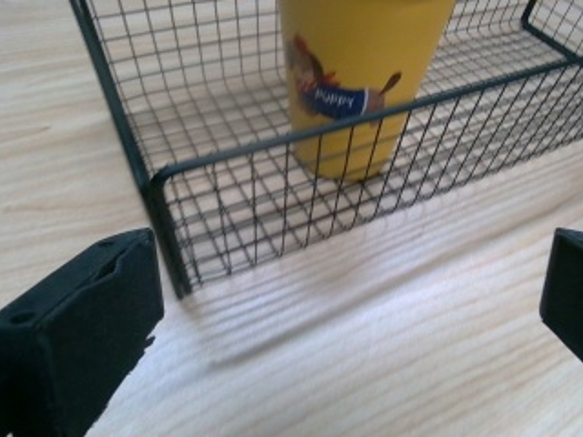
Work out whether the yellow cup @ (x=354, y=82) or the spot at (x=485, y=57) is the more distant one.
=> The spot at (x=485, y=57).
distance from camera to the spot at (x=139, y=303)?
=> 0.079 m.
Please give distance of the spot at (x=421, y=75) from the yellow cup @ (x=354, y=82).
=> 0.036 m.
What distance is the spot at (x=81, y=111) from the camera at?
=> 0.250 m.
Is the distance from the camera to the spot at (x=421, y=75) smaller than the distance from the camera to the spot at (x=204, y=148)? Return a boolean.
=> True
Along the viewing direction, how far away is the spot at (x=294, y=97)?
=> 0.194 m.
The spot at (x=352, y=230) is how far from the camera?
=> 0.206 m.
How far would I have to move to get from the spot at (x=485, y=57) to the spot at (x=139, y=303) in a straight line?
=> 0.342 m.
